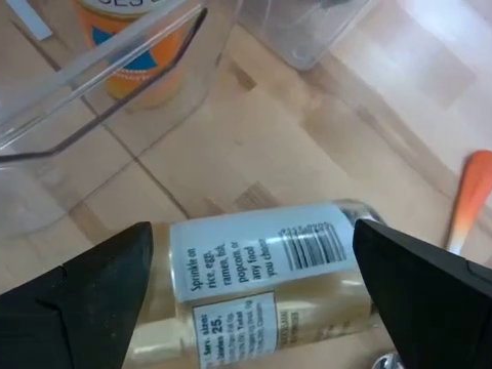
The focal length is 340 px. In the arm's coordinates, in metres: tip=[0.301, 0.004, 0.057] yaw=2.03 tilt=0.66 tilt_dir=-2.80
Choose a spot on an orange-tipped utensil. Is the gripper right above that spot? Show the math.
Orange-tipped utensil: pixel (470, 195)
Spot straight below the gripper: (254, 246)
Gap right in the image ≈ 0.149 m
Gap up in the image ≈ 0.040 m
Image right, in the arm's axes = (cos(yaw), sin(yaw)) = (cos(2.03), sin(2.03)) = (-0.443, 0.896)
Image up, in the arm's axes = (-sin(yaw), cos(yaw)) = (-0.896, -0.443)
Move = gap right * image right + gap up * image up = 0.149 * (-0.443, 0.896) + 0.040 * (-0.896, -0.443) = (-0.102, 0.116) m
New position = tip + move = (0.301, 0.004) + (-0.102, 0.116) = (0.199, 0.120) m
Distance to move = sqrt((-0.102)^2 + 0.116^2) = 0.154 m
Lined up (within 0.02 m)? 0.154 >= 0.02, so no
